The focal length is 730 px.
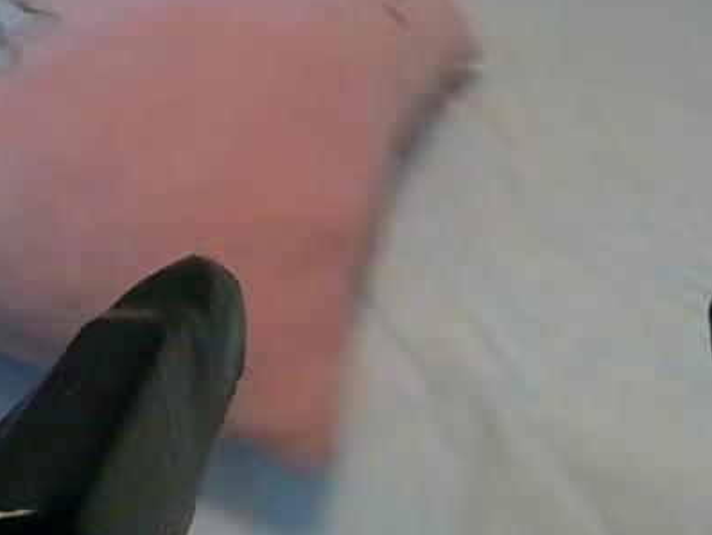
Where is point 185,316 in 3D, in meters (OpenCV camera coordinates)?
(-0.019, 0.005, 0.083)

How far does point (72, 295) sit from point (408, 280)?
164 mm

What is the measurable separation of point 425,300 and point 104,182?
0.520 ft

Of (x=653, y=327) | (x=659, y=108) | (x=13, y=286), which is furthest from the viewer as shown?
(x=659, y=108)

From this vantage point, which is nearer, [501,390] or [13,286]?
[13,286]

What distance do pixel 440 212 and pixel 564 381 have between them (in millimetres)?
138

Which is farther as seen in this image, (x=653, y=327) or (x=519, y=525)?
(x=653, y=327)

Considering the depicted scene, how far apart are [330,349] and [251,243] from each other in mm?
49

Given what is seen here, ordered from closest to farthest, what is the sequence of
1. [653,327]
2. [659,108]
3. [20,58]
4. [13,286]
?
[13,286], [20,58], [653,327], [659,108]

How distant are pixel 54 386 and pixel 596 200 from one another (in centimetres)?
39.9

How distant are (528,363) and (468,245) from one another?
90 millimetres

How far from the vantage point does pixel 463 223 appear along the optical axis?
40.4 centimetres

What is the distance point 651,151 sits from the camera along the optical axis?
18.63 inches

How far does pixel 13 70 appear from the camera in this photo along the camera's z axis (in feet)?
0.933

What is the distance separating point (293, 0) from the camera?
0.358 metres

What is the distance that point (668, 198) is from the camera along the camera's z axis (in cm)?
42.7

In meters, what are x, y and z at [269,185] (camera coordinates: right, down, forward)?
(-0.032, -0.031, 0.281)

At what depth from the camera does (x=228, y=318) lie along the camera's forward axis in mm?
101

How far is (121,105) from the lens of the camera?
27.9 cm

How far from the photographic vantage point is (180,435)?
8.0 centimetres

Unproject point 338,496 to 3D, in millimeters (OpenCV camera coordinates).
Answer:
(-6, 86, 279)

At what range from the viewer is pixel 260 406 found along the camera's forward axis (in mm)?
251

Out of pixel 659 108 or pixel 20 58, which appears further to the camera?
pixel 659 108
